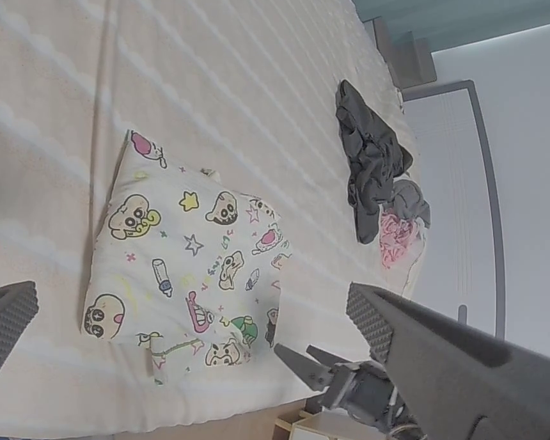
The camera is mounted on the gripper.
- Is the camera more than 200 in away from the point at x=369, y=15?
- nope
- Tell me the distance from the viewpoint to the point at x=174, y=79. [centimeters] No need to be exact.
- around 36 cm
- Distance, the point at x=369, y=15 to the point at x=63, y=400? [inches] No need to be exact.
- around 85 in
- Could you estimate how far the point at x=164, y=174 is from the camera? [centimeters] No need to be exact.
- around 31 cm
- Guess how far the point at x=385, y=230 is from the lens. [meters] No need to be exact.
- around 1.22 m
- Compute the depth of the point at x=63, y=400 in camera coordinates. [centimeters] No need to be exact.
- around 25 cm
